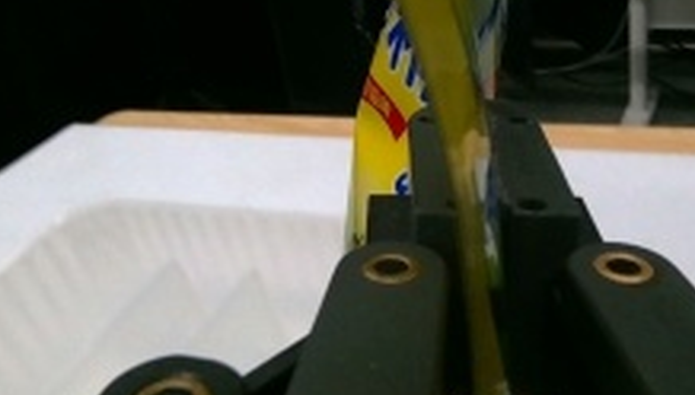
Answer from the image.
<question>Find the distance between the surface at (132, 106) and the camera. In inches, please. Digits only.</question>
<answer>65.4</answer>
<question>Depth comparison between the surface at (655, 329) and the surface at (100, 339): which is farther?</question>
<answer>surface at (100, 339)</answer>
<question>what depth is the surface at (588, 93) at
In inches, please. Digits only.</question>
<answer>74.4</answer>
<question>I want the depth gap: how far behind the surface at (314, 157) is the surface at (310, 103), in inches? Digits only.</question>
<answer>43.2</answer>
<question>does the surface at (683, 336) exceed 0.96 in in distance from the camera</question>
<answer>Yes.</answer>
